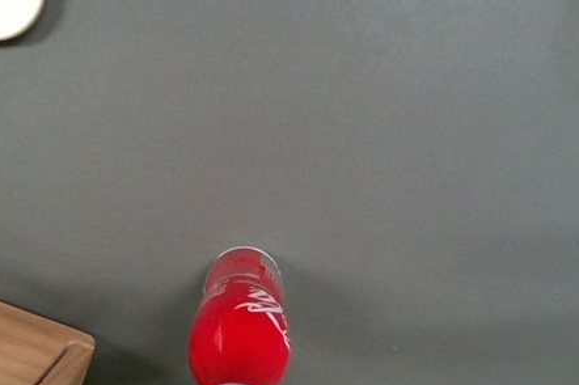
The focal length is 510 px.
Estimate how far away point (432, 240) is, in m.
0.35
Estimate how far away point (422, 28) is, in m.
0.32
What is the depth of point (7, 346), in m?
0.31
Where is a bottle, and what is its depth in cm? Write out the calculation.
Pixel: (240, 345)
Endpoints: (189, 361), (288, 361)
Size in the image = 288 − 189 = 99 px
Actual size ≈ 4.9 cm
Depth = focal length × actual size ÷ size in the image = 510 × 4.9 ÷ 99 = 25.2 cm
